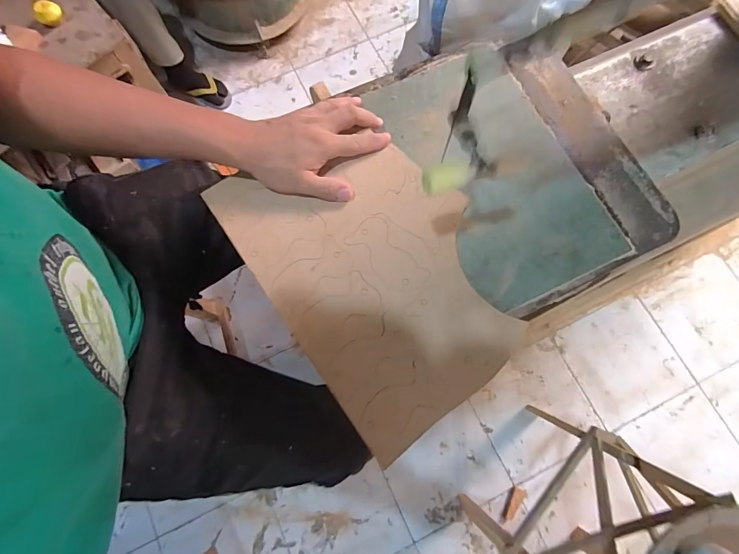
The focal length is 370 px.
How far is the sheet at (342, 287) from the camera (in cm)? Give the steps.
Edge pixels: (233, 176), (412, 445)
True size ≈ 35.8 cm
Size in the image = √((412 − 233)² + (445 − 176)²) = 323 px
Depth = focal length × true size / size in the image = 370 × 35.8 / 323 = 41.0 cm
